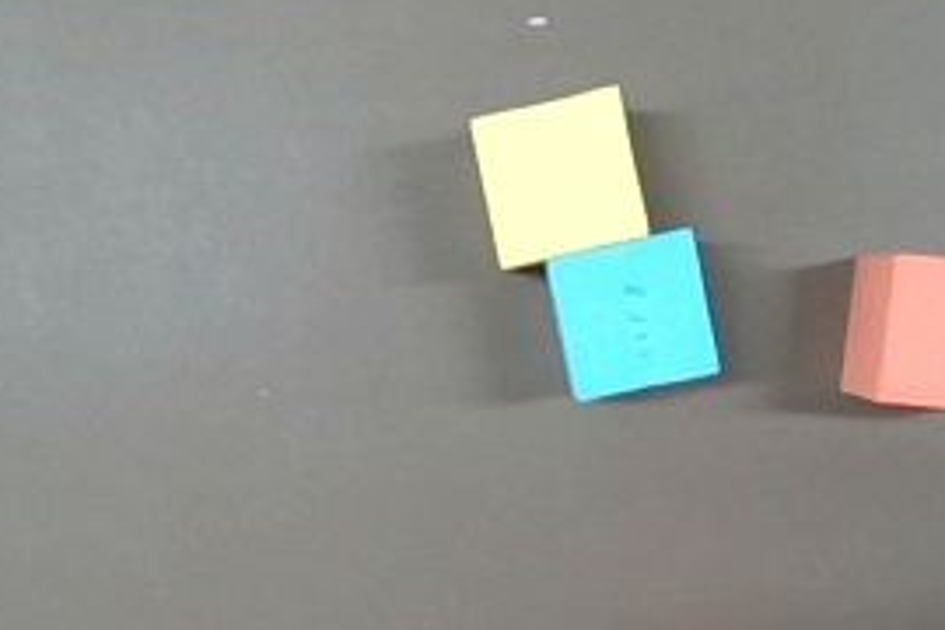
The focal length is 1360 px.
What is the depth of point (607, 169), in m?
0.54
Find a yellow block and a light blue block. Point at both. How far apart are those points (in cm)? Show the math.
Yellow block: pixel (558, 159), depth ≈ 53.6 cm
Light blue block: pixel (628, 299), depth ≈ 54.5 cm
Offset in the image plane ≈ 6.1 cm
Depth offset = 54.5 - 53.6 = 0.9 cm
Straight-line distance = √(offset in the image plane² + depth offset²) = √(6.1² + 0.9²) = 6.2 cm
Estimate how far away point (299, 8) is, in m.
0.59
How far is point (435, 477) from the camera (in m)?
0.62
